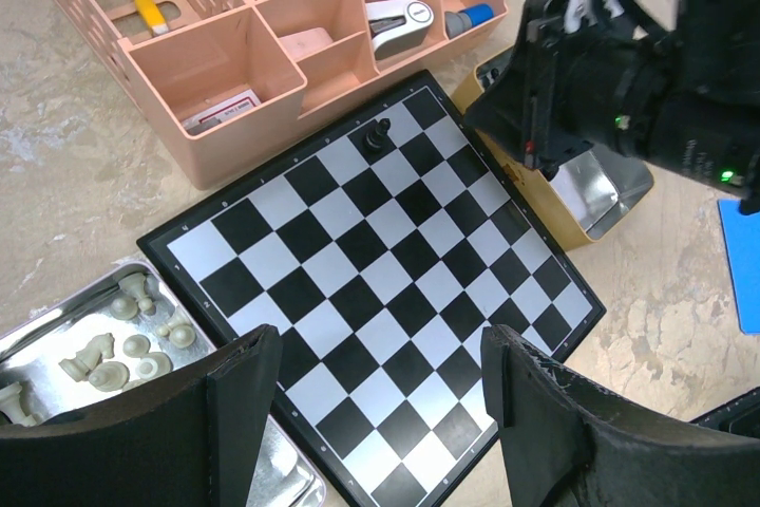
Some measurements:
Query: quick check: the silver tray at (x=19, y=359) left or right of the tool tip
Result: Left.
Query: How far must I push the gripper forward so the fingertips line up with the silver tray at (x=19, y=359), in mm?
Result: I'd say 56 mm.
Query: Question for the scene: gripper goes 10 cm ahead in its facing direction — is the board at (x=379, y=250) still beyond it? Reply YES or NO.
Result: YES.
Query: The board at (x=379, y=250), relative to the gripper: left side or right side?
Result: Going by the photo, left.
